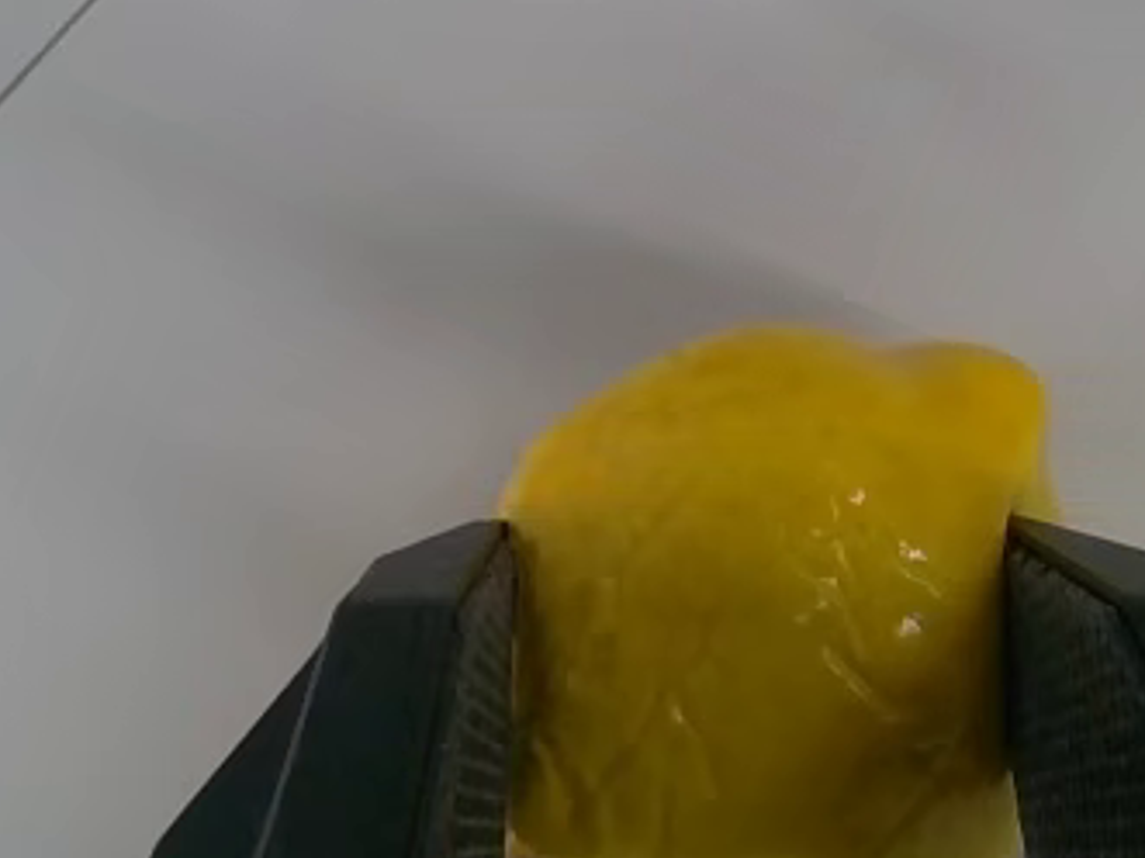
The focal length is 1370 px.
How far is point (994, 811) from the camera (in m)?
0.096
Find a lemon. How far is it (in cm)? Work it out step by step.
Pixel: (766, 811)
Opposite edges: (522, 748), (999, 764)
Apparent size = sqrt((999 - 522)^2 + (764 - 748)^2) = 477 px
Physical size ≈ 3.3 cm
Distance from the camera = focal length * physical size / apparent size = 1370 * 3.3 / 477 = 9.5 cm
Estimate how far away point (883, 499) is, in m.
0.090
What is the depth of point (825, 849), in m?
0.088
